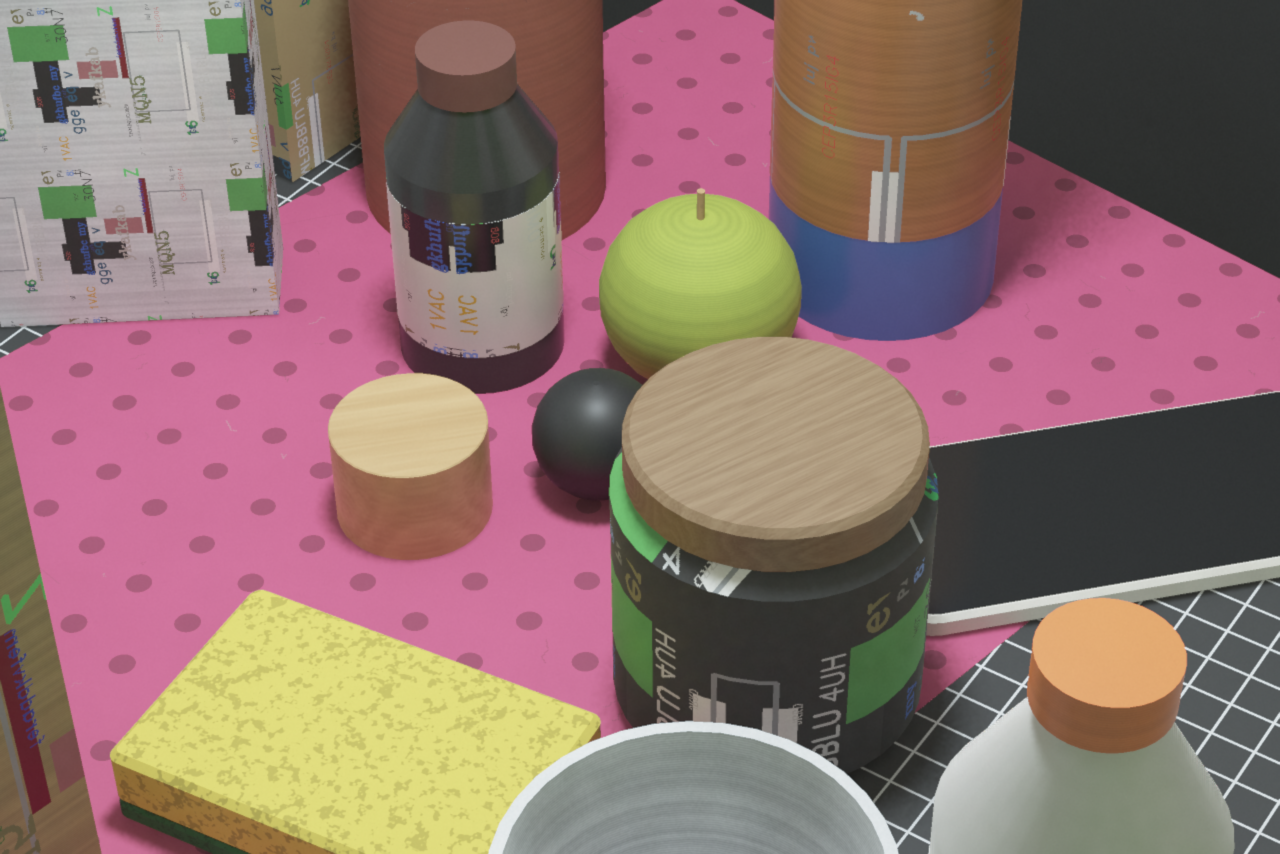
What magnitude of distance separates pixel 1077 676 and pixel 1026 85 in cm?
69.6

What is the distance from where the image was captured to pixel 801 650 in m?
0.668

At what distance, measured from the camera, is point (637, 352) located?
0.810 m

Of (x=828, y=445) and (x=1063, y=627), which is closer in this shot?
(x=1063, y=627)

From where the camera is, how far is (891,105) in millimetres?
794

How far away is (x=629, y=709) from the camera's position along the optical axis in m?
0.716

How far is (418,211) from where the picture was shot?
0.795 meters

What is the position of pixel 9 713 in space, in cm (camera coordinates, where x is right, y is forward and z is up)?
(-14.4, 60.2, -6.6)

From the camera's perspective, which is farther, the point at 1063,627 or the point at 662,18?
the point at 662,18

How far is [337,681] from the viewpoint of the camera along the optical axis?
70.6 cm

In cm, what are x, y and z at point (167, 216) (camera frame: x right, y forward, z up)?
(-15.1, 83.7, 6.7)

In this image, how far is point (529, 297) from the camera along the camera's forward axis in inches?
32.18

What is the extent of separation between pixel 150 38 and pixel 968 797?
0.385m

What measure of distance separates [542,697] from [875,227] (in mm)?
208

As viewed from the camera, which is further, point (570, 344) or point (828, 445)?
point (570, 344)

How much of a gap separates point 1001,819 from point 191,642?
301mm

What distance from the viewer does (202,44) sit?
0.797 m
